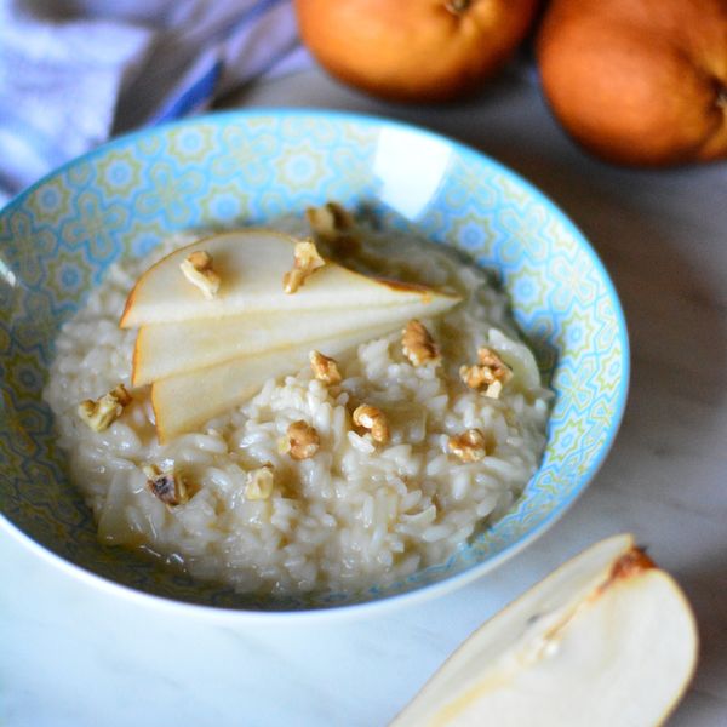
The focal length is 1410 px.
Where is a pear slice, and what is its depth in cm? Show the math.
Position in the image: (257, 282)
Endpoints: (133, 287), (453, 297)
Size in the image = sqrt((453 - 133)^2 + (297 - 287)^2) = 320 px
True size: about 8.7 cm
Depth = focal length * true size / size in the image = 1410 * 8.7 / 320 = 38.3 cm
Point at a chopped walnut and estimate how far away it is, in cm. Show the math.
Position in the image: (104, 408)
Endpoints: (84, 421), (129, 393)
Size in the image = sqrt((129 - 84)^2 + (421 - 393)^2) = 53 px
True size: about 1.4 cm
Depth = focal length * true size / size in the image = 1410 * 1.4 / 53 = 37.2 cm
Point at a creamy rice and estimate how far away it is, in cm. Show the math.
Position in the image: (343, 479)
Endpoints: (70, 464), (543, 424)
Size in the image = sqrt((543 - 70)^2 + (464 - 424)^2) = 475 px
True size: about 12.3 cm
Depth = focal length * true size / size in the image = 1410 * 12.3 / 475 = 36.5 cm
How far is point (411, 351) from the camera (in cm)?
37.9
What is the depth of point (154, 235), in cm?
43.8
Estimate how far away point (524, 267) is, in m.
0.42
